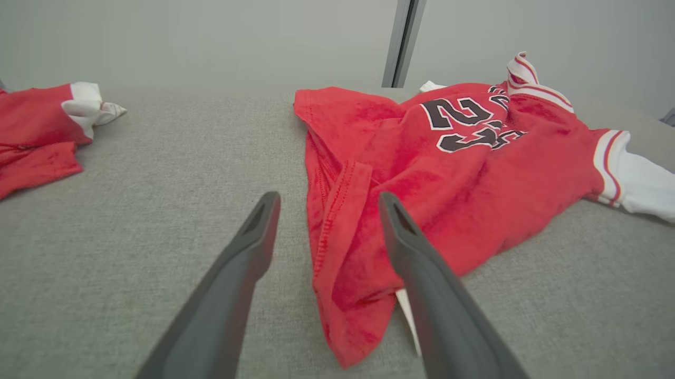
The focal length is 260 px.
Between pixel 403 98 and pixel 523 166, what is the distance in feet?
0.597

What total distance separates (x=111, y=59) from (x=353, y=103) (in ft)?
2.217

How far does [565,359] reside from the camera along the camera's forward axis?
12.9 centimetres

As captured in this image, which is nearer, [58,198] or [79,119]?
[58,198]

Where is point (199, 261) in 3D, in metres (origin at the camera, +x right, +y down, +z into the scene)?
(-0.082, 0.046, 0.153)

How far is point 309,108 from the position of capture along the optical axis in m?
0.266

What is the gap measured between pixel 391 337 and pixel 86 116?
0.961 feet

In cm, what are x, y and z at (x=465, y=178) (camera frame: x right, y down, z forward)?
(9.0, -0.4, 18.1)

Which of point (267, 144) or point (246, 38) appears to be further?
point (246, 38)

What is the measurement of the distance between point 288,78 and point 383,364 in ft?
2.200

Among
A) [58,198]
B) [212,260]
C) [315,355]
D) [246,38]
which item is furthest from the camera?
[246,38]

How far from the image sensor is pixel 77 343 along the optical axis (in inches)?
4.70

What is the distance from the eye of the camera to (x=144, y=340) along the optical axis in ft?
0.405

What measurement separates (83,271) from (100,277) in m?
0.013

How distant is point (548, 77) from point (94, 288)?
103.5cm

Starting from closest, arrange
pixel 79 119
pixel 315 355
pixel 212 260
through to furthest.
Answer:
pixel 315 355 → pixel 212 260 → pixel 79 119

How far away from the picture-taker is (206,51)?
60.5cm

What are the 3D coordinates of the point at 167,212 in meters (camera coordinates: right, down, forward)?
(-0.117, 0.019, 0.176)

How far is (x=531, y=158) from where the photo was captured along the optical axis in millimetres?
235

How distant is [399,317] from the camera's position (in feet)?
0.453

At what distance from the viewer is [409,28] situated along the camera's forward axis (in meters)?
0.628

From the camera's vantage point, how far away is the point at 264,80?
2.165ft
